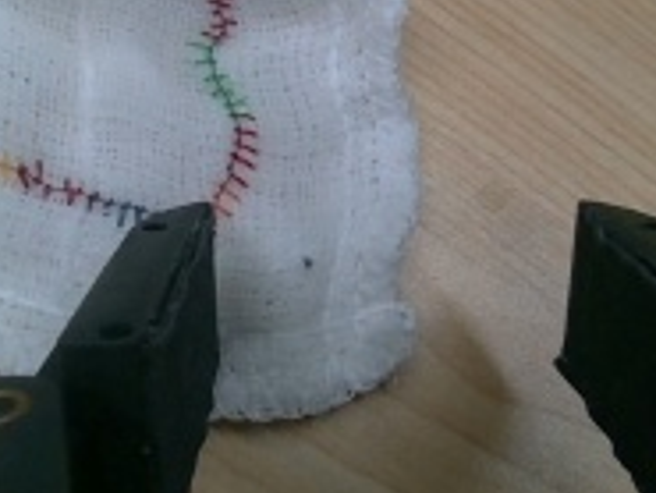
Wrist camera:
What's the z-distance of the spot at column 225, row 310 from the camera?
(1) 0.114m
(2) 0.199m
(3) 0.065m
1
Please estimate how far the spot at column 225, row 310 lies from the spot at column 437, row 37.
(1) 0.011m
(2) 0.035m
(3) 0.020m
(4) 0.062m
4
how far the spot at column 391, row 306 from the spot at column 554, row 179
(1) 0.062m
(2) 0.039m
2
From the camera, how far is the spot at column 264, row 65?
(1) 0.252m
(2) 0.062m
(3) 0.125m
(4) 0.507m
3
